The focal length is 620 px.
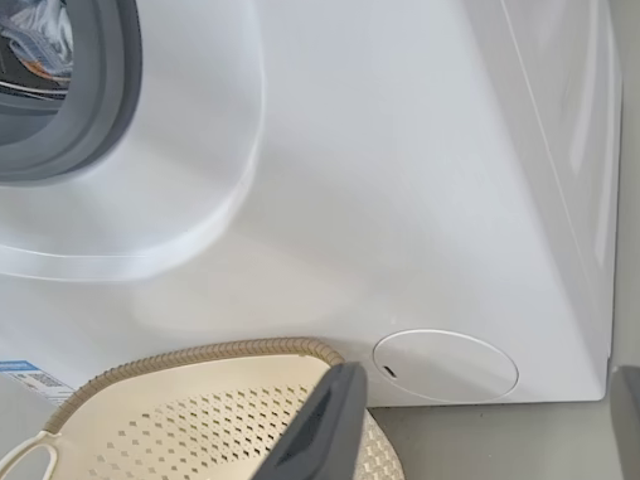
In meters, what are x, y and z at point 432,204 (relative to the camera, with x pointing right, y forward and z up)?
(0.057, 0.314, 0.018)

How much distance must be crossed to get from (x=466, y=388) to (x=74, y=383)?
0.389m

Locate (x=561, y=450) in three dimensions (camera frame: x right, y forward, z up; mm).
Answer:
(174, 425, -155)

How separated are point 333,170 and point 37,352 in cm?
40.6

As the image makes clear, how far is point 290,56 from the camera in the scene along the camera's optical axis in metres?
0.273

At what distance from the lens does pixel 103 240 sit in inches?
18.06

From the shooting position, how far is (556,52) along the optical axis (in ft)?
1.153

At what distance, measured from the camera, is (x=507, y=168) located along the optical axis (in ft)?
0.917

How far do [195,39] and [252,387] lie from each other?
28.8 cm

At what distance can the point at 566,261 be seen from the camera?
0.337 metres

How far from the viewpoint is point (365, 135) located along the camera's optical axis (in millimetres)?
294

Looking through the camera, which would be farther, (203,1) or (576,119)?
(576,119)

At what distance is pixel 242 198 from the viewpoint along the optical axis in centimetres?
35.8

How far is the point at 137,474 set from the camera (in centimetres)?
56.3

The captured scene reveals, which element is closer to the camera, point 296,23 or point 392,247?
point 296,23

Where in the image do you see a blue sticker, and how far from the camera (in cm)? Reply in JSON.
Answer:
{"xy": [25, 373], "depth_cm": 66.2}

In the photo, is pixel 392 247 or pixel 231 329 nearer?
pixel 392 247

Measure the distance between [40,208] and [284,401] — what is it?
21.7 centimetres
